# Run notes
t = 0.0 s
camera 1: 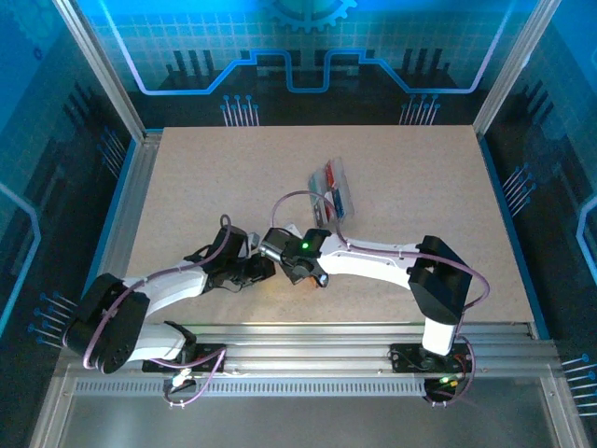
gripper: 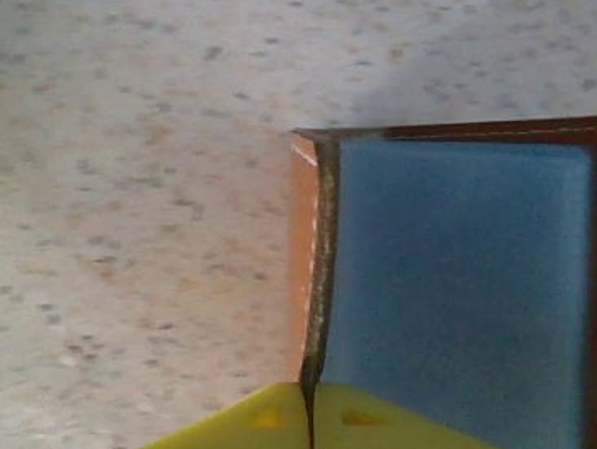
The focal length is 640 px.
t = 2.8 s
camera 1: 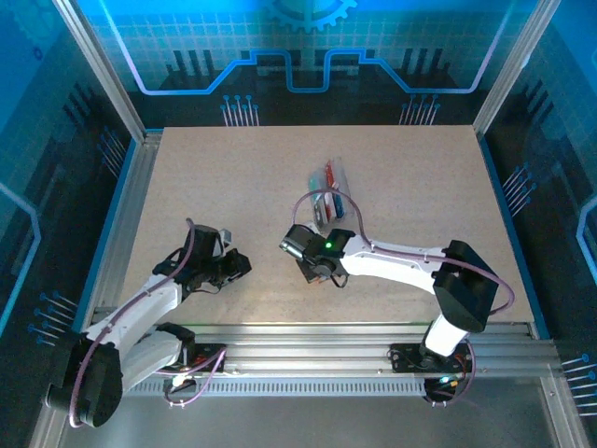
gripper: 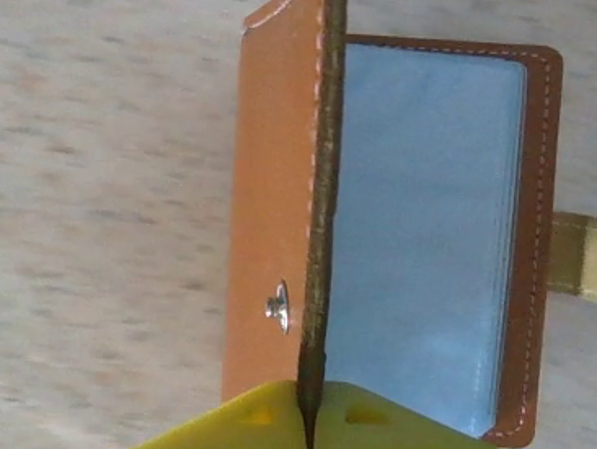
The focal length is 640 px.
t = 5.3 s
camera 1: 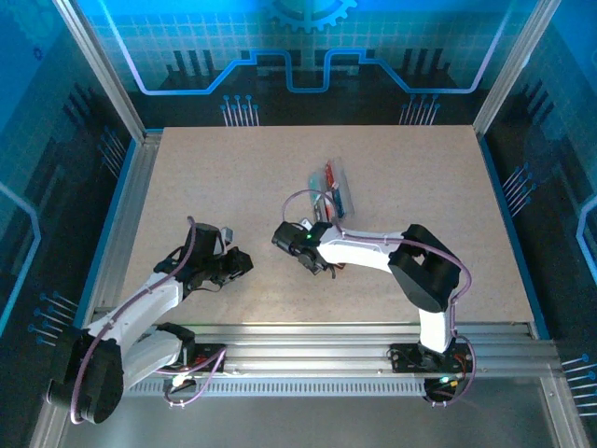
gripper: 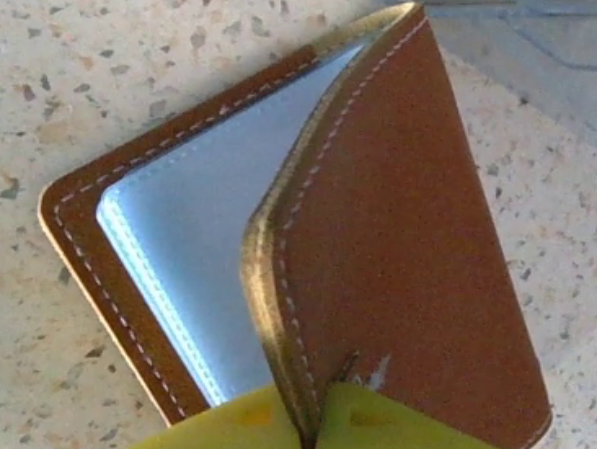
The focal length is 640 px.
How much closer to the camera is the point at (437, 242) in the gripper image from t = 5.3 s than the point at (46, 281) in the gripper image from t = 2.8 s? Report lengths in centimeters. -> 5.2
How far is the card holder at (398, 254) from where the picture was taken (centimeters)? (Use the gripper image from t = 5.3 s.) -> 10.0
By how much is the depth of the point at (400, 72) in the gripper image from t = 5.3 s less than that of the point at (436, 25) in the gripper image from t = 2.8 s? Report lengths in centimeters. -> 6.2
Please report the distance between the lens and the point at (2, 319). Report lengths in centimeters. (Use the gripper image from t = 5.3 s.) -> 10.7
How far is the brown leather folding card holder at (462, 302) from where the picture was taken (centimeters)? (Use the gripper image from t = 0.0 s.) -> 13.0
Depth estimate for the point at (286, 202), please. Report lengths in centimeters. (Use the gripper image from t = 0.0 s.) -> 16.4
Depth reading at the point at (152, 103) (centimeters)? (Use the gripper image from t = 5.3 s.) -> 11.1
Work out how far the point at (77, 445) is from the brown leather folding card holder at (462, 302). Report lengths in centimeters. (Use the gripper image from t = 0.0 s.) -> 10.2
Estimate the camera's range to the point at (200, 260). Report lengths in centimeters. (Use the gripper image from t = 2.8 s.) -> 16.5
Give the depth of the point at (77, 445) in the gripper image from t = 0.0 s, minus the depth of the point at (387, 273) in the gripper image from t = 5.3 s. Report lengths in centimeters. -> 6.5
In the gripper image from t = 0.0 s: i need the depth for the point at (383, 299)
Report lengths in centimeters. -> 13.3
